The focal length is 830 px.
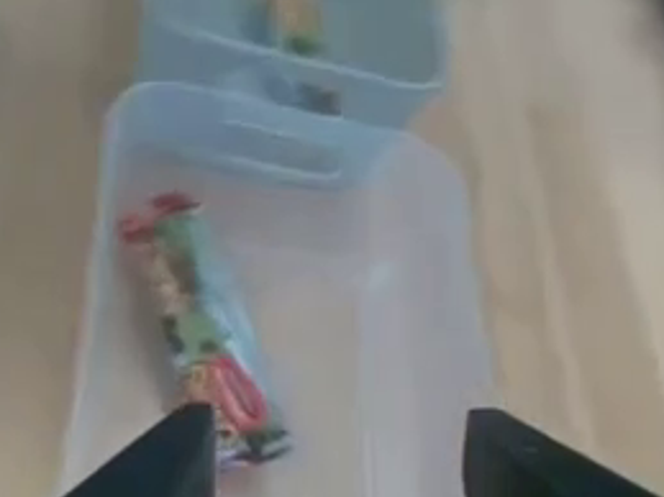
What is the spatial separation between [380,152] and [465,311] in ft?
0.248

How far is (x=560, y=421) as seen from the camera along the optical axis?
1.297 feet

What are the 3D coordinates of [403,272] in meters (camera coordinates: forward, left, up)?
(0.386, -0.032, -0.012)

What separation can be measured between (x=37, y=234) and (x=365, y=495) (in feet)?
0.574

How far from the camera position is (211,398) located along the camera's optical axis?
0.987ft

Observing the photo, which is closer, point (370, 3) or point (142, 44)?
point (142, 44)

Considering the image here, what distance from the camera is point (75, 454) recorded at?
0.972 ft

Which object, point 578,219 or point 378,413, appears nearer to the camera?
point 378,413

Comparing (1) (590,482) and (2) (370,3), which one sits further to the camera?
(2) (370,3)

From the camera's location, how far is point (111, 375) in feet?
1.048

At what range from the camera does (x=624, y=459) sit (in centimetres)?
39.7

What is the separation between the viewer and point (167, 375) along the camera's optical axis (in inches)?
12.95

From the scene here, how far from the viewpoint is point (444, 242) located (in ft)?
1.153

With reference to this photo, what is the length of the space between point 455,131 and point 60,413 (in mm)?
277

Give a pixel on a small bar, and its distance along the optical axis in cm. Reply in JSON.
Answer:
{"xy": [288, 14], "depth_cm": 45.9}

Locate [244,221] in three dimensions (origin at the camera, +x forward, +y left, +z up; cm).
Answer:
(38.7, 4.1, 1.2)

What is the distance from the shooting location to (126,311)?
338mm

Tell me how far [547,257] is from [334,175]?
139mm
